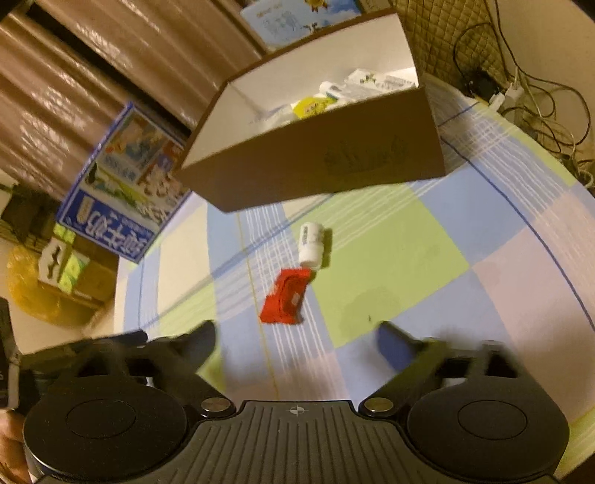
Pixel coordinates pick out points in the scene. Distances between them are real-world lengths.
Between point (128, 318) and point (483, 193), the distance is 64 cm.
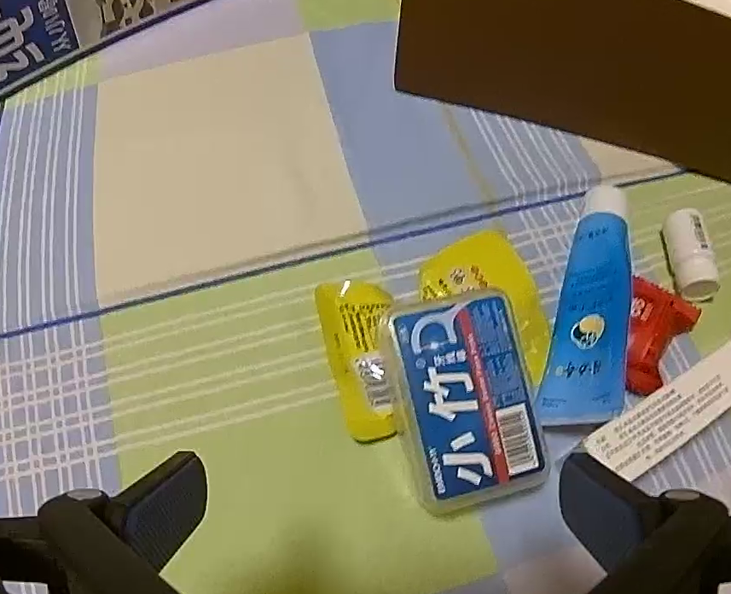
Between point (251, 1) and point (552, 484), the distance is 38 cm.
